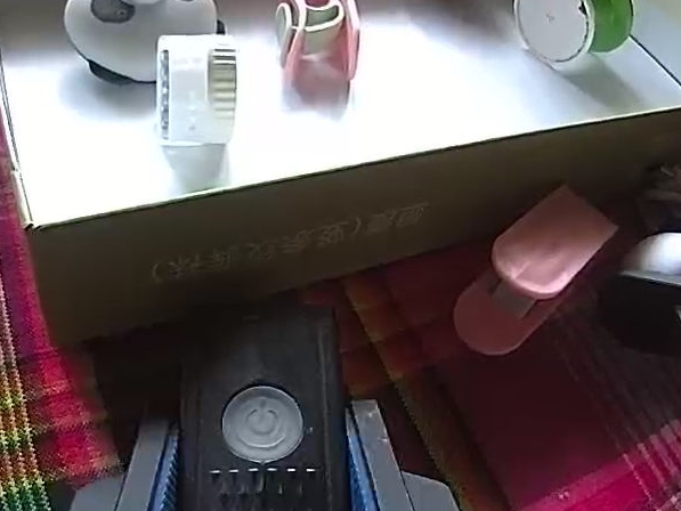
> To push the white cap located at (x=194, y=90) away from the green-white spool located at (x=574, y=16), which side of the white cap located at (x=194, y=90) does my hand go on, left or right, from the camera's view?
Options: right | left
right
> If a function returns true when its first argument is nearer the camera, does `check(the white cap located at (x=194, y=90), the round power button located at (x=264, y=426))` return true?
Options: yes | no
no
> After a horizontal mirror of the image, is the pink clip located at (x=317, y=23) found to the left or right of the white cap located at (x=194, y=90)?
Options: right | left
left
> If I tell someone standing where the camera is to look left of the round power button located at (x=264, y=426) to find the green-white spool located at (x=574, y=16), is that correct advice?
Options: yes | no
no
